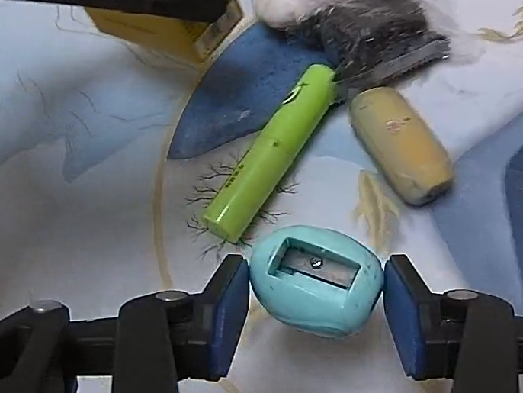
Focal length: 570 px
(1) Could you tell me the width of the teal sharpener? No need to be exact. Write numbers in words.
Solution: three centimetres
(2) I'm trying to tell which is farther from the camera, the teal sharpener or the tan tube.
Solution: the tan tube
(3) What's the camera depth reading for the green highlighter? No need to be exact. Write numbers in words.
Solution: twenty-two centimetres
